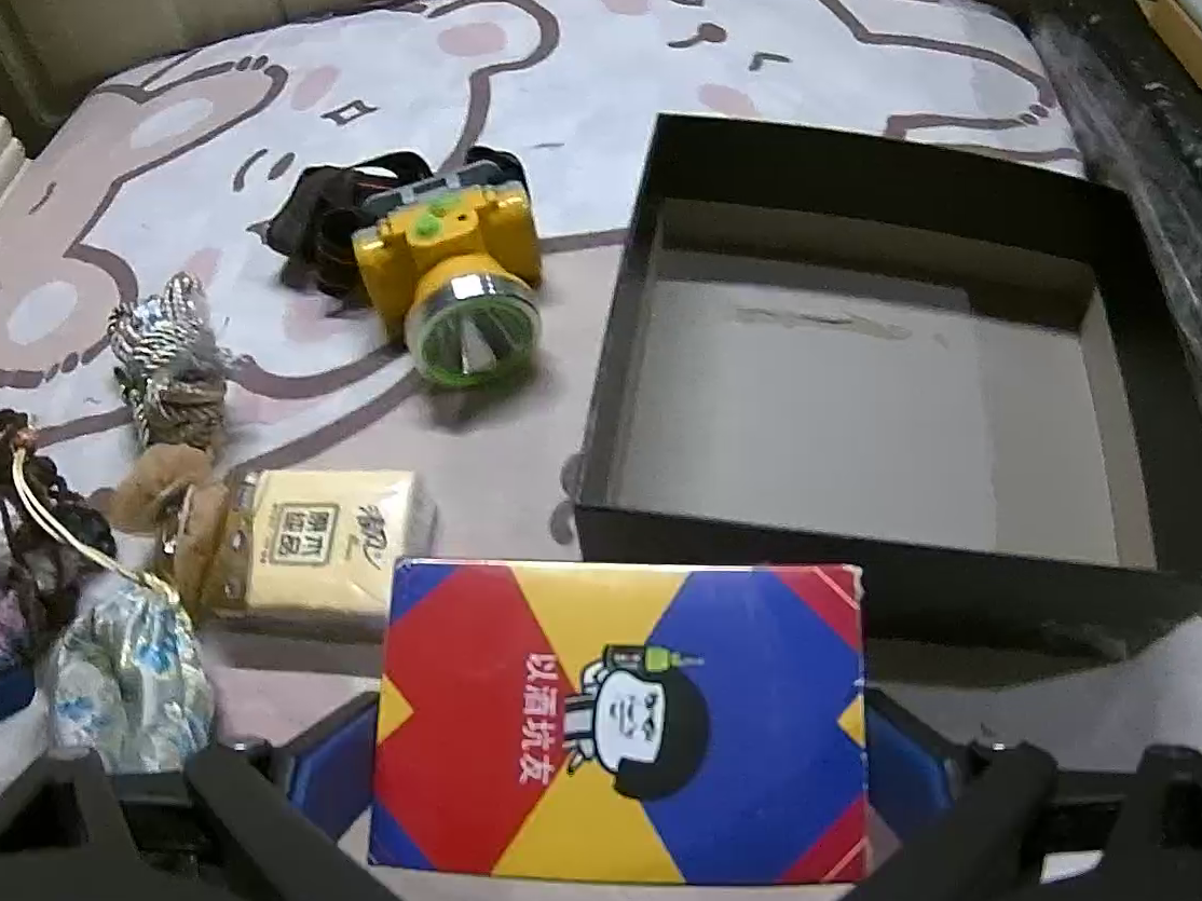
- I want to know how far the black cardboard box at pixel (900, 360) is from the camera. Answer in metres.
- 0.306 m
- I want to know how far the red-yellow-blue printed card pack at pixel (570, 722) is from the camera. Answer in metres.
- 0.112 m
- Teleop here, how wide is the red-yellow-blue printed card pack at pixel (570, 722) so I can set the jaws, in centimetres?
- 4.6 cm
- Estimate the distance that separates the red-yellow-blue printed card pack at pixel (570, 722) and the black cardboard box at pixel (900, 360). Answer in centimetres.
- 24.3 cm
